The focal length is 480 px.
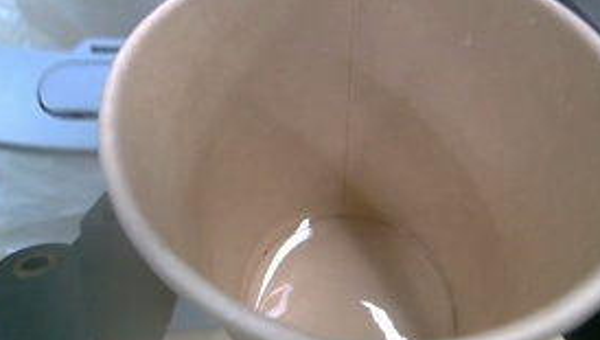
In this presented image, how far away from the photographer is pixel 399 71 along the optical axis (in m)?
0.115

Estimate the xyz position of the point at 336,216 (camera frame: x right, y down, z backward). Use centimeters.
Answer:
(1.3, 1.6, -17.1)

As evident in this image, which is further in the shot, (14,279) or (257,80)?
(257,80)

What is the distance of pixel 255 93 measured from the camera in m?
0.112

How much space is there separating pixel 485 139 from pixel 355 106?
39 millimetres

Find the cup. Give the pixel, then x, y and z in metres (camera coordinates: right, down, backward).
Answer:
[375, 159], at (0.024, -0.004, -0.151)

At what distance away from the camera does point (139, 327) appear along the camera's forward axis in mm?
73

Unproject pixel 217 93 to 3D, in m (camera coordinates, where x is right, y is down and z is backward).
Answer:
(-0.017, -0.016, -0.097)

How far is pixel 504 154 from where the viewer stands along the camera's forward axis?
9.9 cm

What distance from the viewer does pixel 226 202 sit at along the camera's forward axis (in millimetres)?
126

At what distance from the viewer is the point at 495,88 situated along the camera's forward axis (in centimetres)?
9.4

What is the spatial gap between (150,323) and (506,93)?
0.251ft

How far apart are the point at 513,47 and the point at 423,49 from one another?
0.071ft

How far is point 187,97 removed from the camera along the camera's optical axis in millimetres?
89

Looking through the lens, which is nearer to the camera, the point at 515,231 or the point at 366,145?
the point at 515,231

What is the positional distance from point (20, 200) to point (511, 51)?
16.8 cm

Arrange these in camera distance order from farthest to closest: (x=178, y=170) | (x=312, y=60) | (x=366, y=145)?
(x=366, y=145)
(x=312, y=60)
(x=178, y=170)

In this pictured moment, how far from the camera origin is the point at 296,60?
0.112 meters
